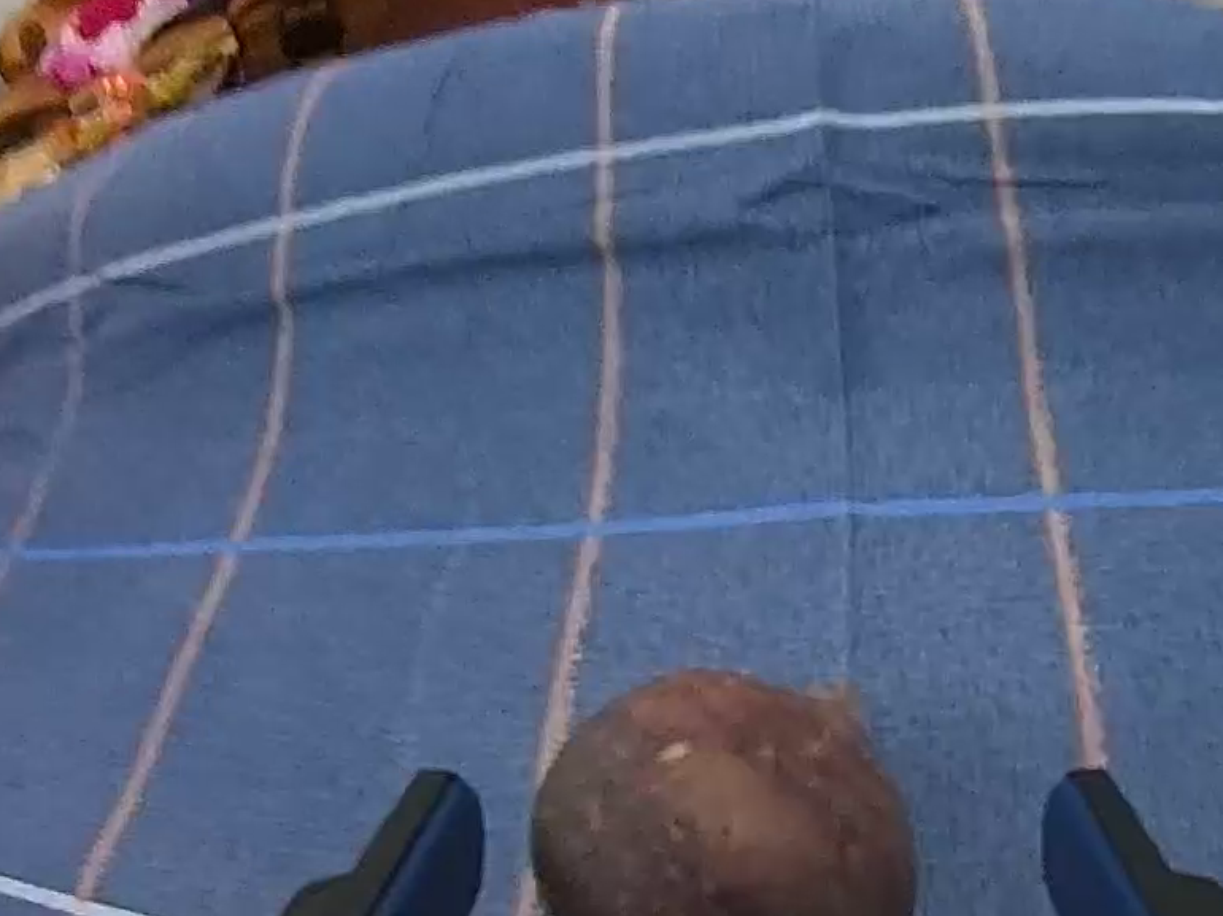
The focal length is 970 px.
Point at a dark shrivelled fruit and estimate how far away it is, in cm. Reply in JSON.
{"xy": [720, 835], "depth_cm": 10.1}
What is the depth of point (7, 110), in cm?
221.7
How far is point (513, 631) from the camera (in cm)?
17.5
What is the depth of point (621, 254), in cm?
20.6
